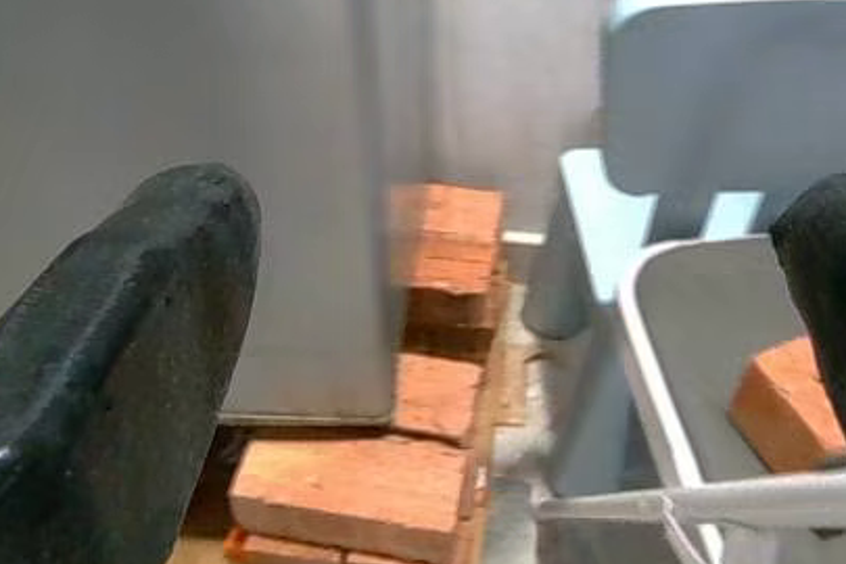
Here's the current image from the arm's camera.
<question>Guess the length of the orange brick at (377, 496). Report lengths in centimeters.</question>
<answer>20.3 centimeters</answer>
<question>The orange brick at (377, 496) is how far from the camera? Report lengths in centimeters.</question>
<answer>74.2 centimeters</answer>
